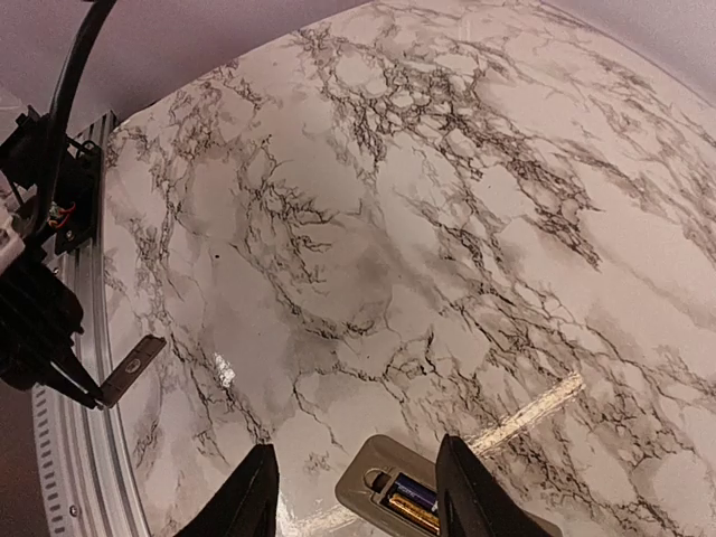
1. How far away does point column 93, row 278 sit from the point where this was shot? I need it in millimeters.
~351 millimetres
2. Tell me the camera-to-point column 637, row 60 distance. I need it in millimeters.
~352 millimetres
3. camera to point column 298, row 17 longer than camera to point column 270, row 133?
yes
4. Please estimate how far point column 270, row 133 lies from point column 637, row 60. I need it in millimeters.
~476 millimetres
